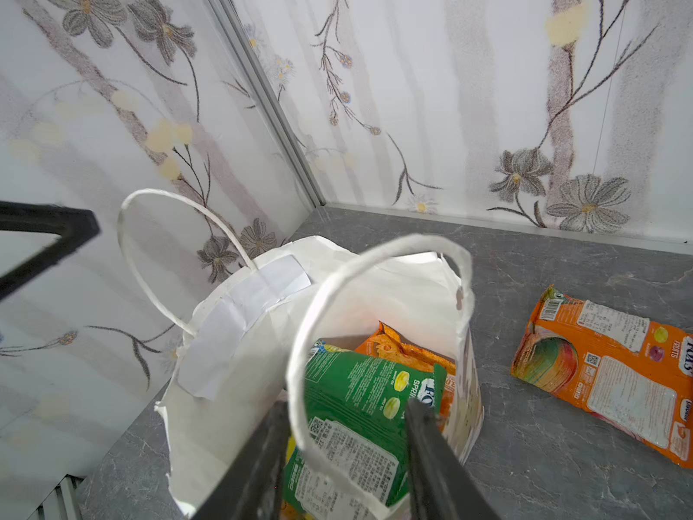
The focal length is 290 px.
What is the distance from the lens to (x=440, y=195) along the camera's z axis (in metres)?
0.604

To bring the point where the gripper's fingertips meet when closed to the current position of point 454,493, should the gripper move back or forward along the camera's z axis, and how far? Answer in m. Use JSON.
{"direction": "back", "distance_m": 0.030}

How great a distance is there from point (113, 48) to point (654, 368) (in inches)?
32.62

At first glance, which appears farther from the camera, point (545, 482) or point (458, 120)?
point (458, 120)

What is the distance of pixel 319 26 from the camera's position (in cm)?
49.8

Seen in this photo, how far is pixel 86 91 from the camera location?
447 mm

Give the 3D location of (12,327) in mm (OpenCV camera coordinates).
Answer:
(-500, 94, 439)

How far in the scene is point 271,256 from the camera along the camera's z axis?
267mm

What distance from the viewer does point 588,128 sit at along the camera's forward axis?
395 mm

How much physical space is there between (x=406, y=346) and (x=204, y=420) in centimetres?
20.0

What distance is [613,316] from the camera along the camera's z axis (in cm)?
34.6

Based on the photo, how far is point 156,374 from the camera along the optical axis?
609 millimetres

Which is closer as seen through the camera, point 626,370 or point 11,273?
point 11,273

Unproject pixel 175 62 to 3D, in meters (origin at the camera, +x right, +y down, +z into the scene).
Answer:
(-0.315, -0.341, 0.527)

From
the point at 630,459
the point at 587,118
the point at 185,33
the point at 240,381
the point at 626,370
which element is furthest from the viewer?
the point at 185,33

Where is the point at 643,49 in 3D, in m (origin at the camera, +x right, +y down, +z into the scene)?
(0.328, -0.218, 0.320)

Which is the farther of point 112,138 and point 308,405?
point 112,138

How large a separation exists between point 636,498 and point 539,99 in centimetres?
43.1

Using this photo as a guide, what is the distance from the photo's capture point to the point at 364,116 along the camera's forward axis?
0.577 m

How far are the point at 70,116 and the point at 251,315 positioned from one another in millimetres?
454

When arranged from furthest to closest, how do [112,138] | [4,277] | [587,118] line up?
[112,138] > [587,118] > [4,277]

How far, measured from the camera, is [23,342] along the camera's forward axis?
451mm

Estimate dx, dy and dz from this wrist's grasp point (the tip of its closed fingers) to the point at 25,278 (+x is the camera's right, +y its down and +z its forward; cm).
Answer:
(-17.2, -3.8, 6.2)

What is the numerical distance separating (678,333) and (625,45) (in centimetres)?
30.4

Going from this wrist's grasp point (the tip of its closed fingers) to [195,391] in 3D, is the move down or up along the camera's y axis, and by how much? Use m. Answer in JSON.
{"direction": "down", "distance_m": 0.041}

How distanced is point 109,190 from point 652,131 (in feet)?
2.606

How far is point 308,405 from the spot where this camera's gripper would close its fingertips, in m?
0.182
